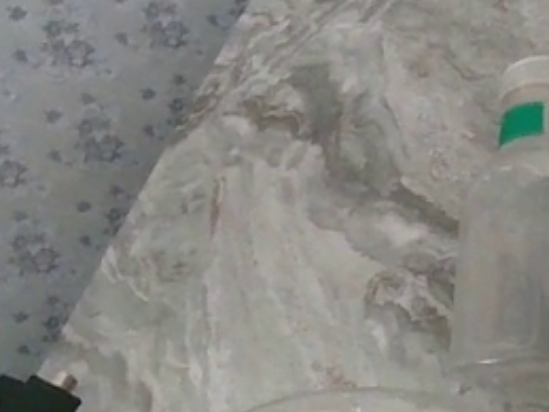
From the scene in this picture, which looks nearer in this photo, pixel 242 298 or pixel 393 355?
pixel 393 355

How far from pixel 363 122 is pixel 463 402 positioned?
214mm

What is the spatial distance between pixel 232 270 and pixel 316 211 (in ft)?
0.267

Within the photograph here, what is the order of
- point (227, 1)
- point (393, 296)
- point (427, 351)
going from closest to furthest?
1. point (427, 351)
2. point (393, 296)
3. point (227, 1)

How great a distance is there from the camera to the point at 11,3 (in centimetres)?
68.0

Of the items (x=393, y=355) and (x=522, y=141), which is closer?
(x=522, y=141)

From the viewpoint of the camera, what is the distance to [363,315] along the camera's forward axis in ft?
1.562

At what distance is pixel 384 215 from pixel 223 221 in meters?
0.156

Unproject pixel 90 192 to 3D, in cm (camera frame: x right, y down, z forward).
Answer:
(-16.3, -1.1, 76.1)

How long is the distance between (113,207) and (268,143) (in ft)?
0.725

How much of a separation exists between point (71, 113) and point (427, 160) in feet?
1.178

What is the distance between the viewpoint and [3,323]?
0.755m

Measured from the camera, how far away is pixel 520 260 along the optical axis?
1.156 feet

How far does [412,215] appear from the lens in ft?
1.578

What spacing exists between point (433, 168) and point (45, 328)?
44.4 centimetres

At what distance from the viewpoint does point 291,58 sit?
640 millimetres

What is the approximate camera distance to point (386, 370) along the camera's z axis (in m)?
0.446

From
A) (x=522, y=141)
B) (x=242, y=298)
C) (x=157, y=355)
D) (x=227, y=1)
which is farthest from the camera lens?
(x=227, y=1)

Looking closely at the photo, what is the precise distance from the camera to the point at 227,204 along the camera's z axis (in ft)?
2.038

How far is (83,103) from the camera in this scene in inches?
28.85

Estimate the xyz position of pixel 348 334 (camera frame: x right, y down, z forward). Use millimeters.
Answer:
(44, 75, 479)

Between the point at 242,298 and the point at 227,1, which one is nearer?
the point at 242,298

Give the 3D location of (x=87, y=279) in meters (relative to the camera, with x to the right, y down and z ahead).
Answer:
(-0.172, 0.069, 0.784)
